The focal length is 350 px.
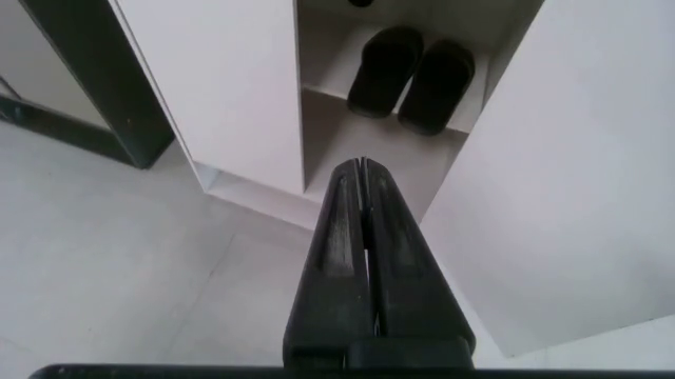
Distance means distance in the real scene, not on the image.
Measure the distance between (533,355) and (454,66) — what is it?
0.568 metres

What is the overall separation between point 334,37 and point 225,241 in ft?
1.612

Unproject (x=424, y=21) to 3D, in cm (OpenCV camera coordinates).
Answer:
(14.2, -27.1, 55.6)

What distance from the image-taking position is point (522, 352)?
0.617 metres

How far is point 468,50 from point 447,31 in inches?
1.87

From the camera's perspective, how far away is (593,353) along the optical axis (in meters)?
0.673

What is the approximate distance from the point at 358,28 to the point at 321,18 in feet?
0.231

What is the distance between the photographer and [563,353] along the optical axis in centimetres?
67.2

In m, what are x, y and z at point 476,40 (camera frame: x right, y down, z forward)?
(0.224, -0.238, 0.551)

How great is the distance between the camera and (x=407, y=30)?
0.550m

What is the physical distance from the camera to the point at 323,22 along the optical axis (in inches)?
23.59

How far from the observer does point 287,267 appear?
743 millimetres

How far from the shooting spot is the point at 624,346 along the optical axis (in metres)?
0.682

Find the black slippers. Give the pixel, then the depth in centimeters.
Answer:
(409, 70), 52.5 centimeters

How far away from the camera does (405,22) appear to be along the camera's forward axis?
0.565m
